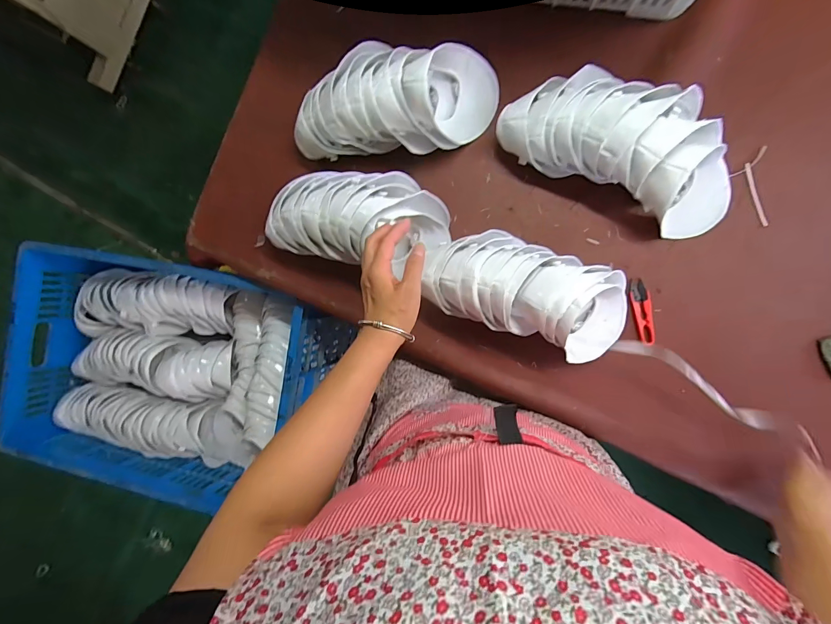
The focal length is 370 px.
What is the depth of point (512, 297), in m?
0.491
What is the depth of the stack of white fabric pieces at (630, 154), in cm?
52.9
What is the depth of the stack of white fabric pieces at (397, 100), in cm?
58.4
